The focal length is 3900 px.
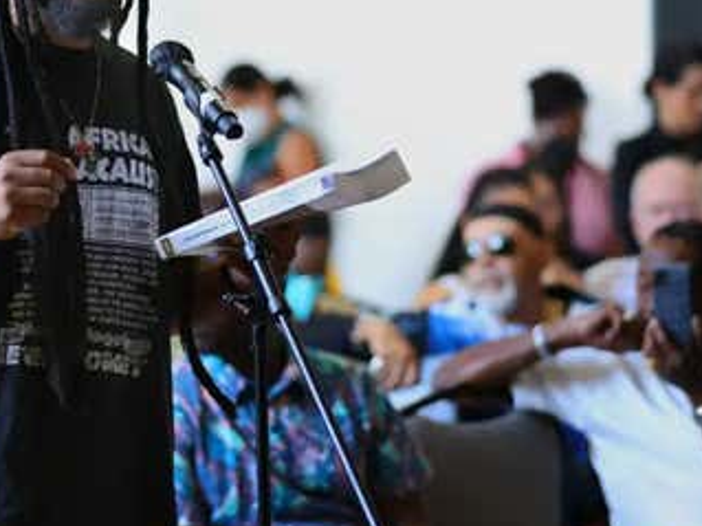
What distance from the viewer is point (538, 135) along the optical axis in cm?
1304

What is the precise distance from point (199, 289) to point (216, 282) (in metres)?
0.03

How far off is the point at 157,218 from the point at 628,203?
701 cm

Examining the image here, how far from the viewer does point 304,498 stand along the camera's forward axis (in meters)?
7.06

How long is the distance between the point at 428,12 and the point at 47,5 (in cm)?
899

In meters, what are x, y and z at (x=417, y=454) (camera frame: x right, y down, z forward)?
(0.12, 0.36, 7.35)

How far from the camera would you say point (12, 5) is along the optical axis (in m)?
4.86

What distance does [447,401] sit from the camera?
27.0 feet

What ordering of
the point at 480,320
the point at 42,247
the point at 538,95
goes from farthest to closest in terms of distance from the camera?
1. the point at 538,95
2. the point at 480,320
3. the point at 42,247

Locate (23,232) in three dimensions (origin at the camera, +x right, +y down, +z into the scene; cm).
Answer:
(-39, -4, 464)

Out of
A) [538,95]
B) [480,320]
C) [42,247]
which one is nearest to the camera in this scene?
[42,247]

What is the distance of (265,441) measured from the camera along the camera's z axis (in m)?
4.98

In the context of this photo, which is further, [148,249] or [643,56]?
[643,56]

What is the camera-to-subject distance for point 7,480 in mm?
4557

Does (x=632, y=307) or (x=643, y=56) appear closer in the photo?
(x=632, y=307)

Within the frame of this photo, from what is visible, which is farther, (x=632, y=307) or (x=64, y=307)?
(x=632, y=307)

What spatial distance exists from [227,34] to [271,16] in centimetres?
18

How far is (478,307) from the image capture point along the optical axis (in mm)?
8944

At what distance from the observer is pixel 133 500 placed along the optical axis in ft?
15.5

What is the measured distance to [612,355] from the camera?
806cm

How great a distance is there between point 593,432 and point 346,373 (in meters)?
0.88

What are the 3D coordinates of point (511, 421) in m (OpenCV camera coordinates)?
(0.32, 0.32, 7.82)

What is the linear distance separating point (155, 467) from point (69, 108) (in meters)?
0.46
